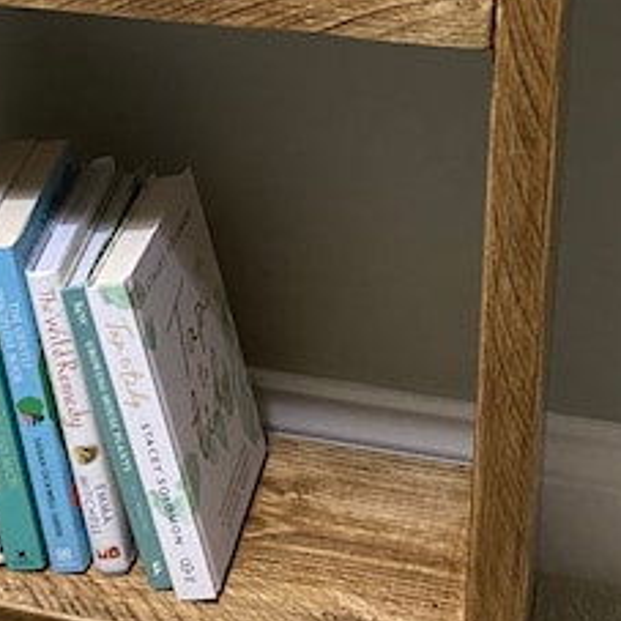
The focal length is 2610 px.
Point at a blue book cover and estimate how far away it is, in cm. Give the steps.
Location: (25, 343)
Endpoints: (25, 157), (53, 567)
Size in the image = sqrt((53 - 25)^2 + (567 - 157)^2) = 411 px
Real size ≈ 23.7 cm
Depth = focal length * real size / size in the image = 2610 * 23.7 / 411 = 150.5 cm
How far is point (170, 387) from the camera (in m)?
1.495
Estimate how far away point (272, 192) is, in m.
1.660
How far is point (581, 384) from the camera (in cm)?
164.0
